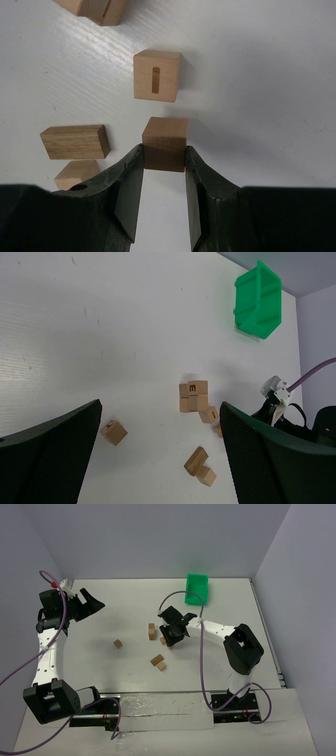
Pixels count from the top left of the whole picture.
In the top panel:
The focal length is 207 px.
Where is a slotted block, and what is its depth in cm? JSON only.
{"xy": [157, 82], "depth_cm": 14.1}
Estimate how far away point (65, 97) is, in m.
0.187
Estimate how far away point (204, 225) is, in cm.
6.2
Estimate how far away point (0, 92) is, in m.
0.192
